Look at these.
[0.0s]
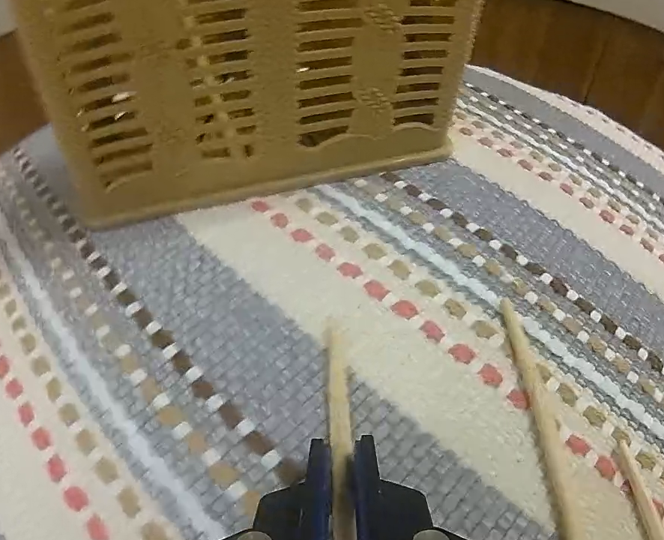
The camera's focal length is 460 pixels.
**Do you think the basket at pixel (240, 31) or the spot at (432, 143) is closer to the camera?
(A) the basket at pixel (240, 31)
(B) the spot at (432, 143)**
A

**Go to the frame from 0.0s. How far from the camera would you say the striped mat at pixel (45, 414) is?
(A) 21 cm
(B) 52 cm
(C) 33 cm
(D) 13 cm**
D

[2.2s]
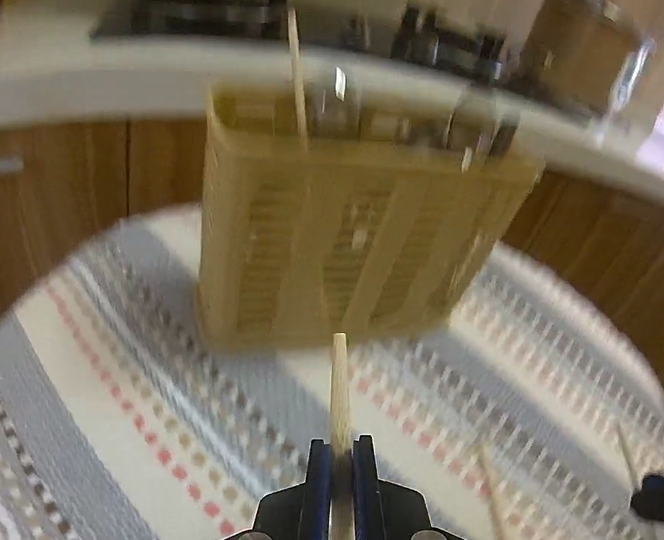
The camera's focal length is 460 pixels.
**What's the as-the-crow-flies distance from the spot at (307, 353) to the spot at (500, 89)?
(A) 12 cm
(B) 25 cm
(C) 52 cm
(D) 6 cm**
C

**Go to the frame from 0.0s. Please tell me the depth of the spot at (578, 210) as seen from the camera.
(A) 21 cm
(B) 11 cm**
A

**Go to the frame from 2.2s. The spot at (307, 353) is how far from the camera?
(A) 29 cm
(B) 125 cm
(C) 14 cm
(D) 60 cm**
A

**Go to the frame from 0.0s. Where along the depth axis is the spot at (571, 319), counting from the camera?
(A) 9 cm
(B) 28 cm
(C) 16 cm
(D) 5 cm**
C

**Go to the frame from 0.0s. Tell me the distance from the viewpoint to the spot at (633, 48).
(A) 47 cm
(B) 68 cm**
A

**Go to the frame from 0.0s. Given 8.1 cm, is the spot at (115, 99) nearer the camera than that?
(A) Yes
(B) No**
B

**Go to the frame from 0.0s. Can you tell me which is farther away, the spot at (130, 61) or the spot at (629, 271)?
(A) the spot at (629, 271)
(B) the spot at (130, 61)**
A

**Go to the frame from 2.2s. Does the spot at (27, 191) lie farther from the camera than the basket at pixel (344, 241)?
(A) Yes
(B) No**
A

